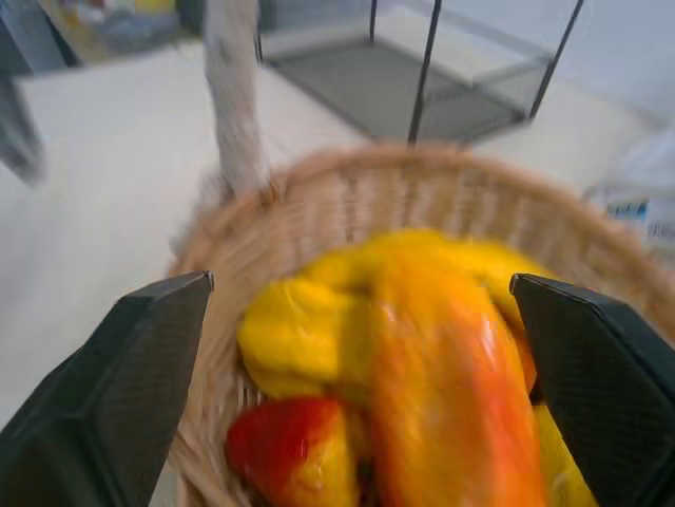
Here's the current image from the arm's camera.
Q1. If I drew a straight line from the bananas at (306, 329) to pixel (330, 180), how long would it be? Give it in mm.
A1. 81

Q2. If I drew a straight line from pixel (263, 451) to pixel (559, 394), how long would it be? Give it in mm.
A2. 109

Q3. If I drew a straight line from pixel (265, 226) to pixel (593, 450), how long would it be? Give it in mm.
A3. 161

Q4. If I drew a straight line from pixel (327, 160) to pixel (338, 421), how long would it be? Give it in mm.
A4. 126

